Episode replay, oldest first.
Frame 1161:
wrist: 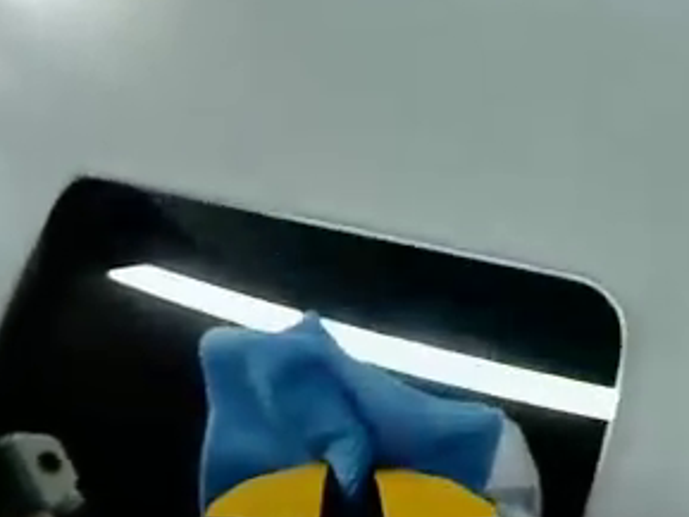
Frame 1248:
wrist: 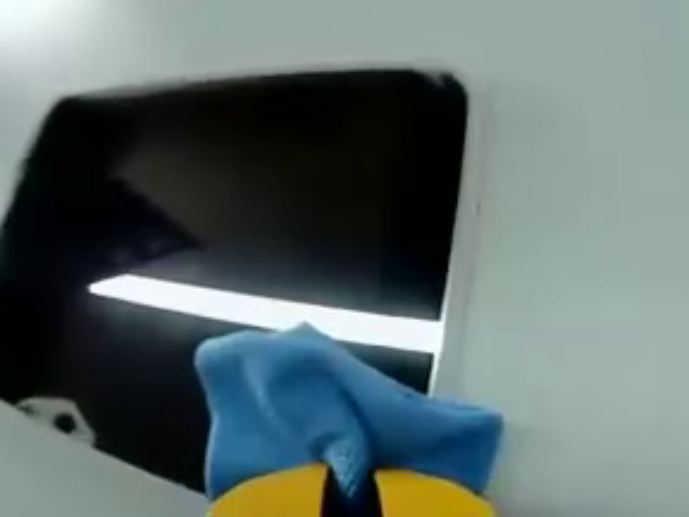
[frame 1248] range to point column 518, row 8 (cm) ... 18.1
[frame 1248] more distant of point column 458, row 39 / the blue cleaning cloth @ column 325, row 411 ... point column 458, row 39
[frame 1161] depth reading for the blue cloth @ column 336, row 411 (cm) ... 11.3
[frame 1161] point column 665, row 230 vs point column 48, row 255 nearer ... point column 665, row 230
